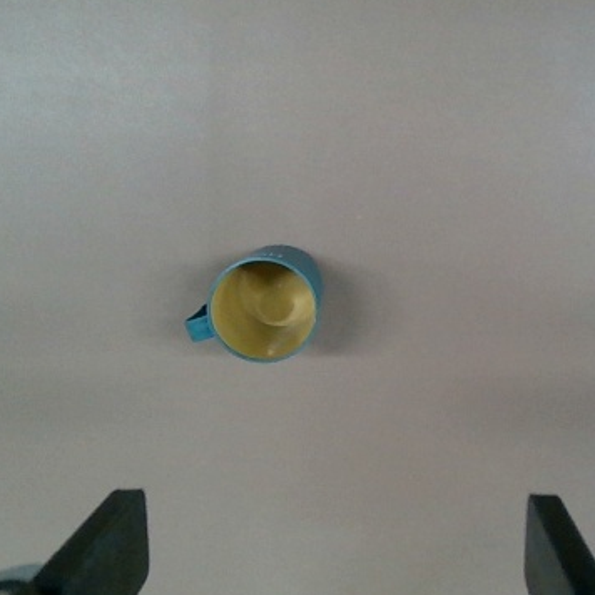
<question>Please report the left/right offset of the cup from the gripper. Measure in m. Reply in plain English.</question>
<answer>Measured sideways from the fingers, the position of the cup is 0.097 m left.</answer>
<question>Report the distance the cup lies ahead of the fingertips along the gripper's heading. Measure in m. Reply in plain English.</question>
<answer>Along the gripper's pointing direction, the cup lies ahead of the fingertips by 0.414 m.</answer>
